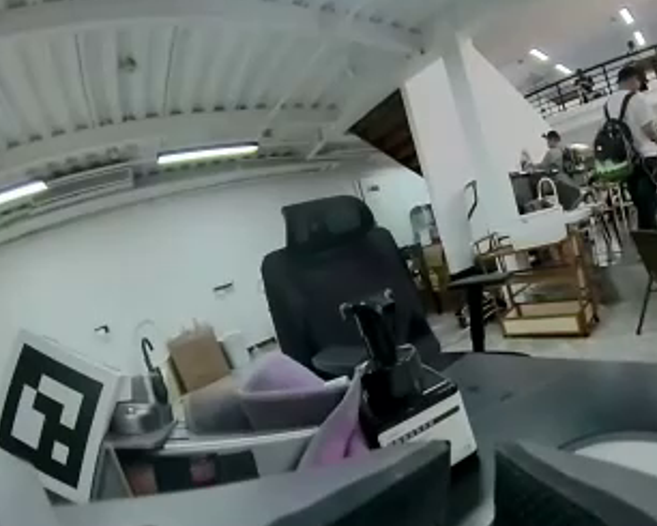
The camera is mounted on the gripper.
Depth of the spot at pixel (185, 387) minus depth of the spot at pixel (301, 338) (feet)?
~10.6 feet
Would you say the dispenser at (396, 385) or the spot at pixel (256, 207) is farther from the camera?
The spot at pixel (256, 207)
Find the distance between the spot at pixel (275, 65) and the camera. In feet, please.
~10.4 feet
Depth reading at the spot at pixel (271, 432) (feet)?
~0.6 feet
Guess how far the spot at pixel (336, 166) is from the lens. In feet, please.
~19.6 feet
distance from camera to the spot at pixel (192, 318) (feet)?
~16.0 feet
